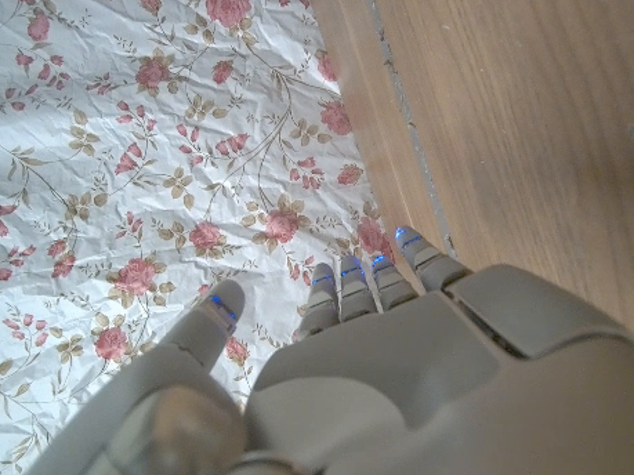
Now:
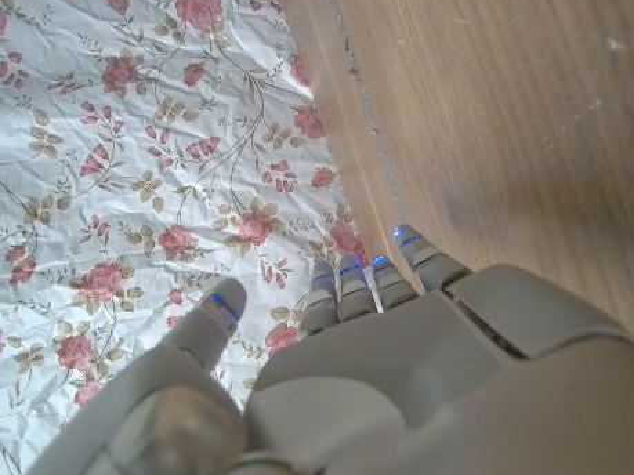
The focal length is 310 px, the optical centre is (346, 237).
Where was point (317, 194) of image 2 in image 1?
[343, 190]
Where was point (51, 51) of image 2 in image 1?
[89, 53]
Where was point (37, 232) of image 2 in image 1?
[77, 228]
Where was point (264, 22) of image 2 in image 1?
[292, 18]
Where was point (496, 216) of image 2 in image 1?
[557, 213]
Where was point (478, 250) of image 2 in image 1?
[530, 248]
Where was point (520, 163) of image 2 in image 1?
[593, 154]
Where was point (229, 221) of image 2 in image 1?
[257, 218]
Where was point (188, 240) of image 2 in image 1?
[217, 237]
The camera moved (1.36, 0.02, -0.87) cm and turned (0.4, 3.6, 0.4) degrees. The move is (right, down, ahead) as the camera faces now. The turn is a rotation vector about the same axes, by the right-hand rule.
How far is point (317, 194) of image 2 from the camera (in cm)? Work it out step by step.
Same point in image 1: (343, 190)
Lens distortion: small
Corrected for the turn = (343, 190) rotated by (-0.4, -3.6, -0.4) degrees = (323, 192)
Shift in x = 323 − 317 = 6 px, too small to triangulate
Depth ≈ 54.9 cm
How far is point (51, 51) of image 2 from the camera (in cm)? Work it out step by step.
Same point in image 1: (89, 53)
Lens distortion: small, but non-square pixels can throw off triangulation
Depth ≈ 51.2 cm
